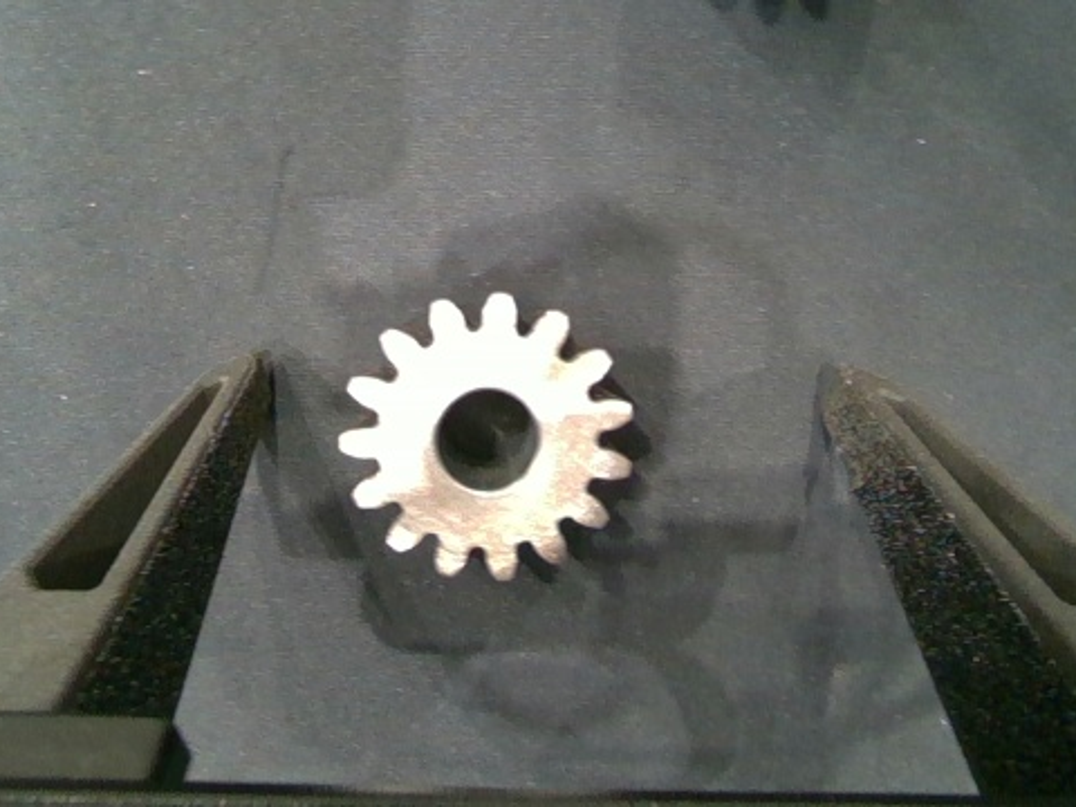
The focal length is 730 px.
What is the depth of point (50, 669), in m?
0.067
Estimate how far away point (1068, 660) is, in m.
0.070
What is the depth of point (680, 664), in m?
0.140
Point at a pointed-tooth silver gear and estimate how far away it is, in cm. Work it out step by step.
Position in the image: (478, 359)
Opposite edges: (341, 437), (599, 437)
Span in pixels = 599 - 341 = 258 px
True span ≈ 3.8 cm
Depth = focal length * true span / span in pixels = 730 * 3.8 / 258 = 10.8 cm
